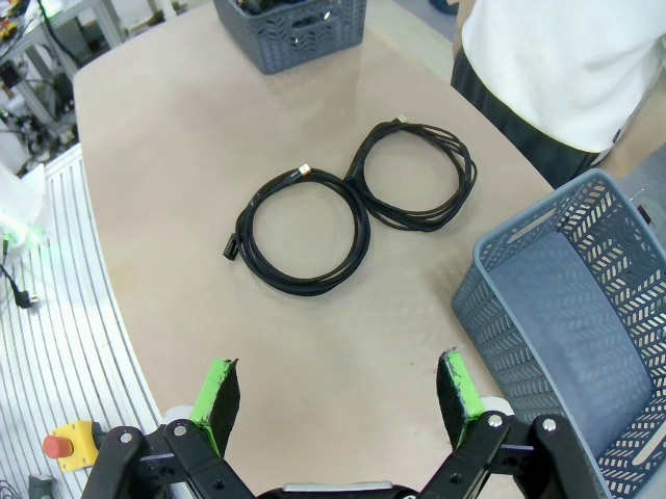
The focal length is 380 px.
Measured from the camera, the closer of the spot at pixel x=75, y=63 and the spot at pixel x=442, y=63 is the spot at pixel x=75, y=63.
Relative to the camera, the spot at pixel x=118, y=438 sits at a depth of eight centimetres.
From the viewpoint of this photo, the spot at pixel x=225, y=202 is forty-nine centimetres away.
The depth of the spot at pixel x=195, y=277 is forty-four centimetres.
